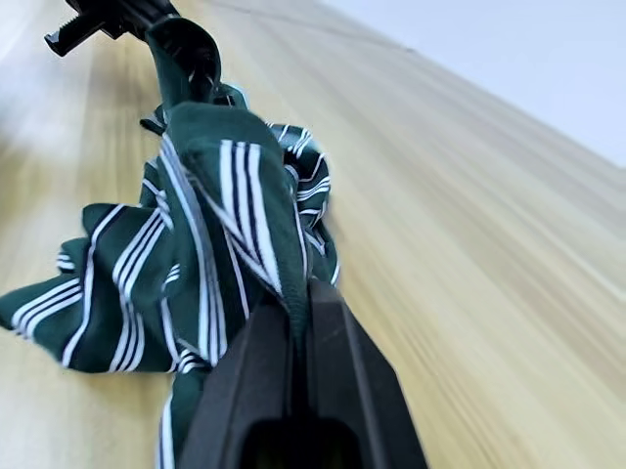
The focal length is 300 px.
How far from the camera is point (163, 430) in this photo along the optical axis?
10.2cm

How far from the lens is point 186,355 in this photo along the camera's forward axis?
0.370ft

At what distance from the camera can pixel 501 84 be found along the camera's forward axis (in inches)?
24.47

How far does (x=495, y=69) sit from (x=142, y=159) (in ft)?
2.370

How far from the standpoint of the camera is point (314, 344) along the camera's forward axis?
65mm

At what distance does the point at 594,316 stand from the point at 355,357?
0.856 feet

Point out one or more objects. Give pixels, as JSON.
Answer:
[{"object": "cloth", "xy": [210, 210]}]

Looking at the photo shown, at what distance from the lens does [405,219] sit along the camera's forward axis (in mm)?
261

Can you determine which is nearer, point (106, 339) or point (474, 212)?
point (106, 339)

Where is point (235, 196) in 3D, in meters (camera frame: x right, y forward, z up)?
(-0.022, 0.083, 0.015)

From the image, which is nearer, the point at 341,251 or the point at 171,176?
the point at 171,176

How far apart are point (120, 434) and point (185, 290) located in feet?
0.204

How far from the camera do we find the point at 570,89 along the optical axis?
520mm

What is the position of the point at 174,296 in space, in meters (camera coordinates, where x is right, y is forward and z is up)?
(-0.052, 0.111, -0.017)

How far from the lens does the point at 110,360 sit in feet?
0.369

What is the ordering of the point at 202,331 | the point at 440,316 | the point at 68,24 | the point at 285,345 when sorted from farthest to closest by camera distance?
the point at 68,24 → the point at 440,316 → the point at 202,331 → the point at 285,345

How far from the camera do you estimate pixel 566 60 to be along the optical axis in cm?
51.3

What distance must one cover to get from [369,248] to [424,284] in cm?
4.7
